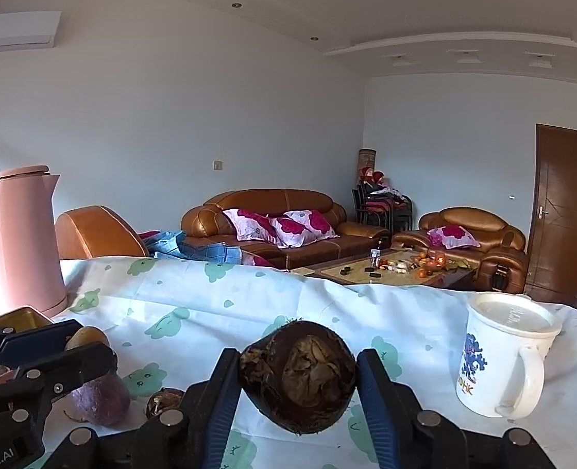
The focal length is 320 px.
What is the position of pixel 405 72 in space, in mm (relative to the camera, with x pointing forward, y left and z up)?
(4036, -1688, 2451)

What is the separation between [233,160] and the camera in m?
3.139

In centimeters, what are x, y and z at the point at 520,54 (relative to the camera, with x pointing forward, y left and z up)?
(246.9, -260.5, 221.0)

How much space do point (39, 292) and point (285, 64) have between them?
3750 millimetres

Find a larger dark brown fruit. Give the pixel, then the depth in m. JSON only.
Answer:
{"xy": [299, 377], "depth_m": 0.099}

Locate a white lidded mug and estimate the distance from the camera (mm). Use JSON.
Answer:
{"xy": [505, 358], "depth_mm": 196}

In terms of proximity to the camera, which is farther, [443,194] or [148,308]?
[443,194]

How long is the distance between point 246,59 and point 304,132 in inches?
46.60

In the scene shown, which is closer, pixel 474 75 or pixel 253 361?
pixel 253 361

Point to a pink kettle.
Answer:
[21,245]

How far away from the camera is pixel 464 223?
3.300 meters

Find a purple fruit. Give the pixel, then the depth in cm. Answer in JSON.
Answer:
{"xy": [101, 401], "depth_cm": 18.1}

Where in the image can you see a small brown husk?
[165,402]

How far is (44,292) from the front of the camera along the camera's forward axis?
0.364 m

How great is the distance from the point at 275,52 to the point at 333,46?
866mm

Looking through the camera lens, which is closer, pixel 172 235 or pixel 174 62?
pixel 172 235

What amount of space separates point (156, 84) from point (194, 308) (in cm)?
272.3

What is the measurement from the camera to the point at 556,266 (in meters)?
2.858

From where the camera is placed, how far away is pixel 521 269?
244.5cm

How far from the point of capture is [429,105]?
3900mm

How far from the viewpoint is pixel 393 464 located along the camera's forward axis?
0.194 feet

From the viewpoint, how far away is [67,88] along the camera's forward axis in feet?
6.154
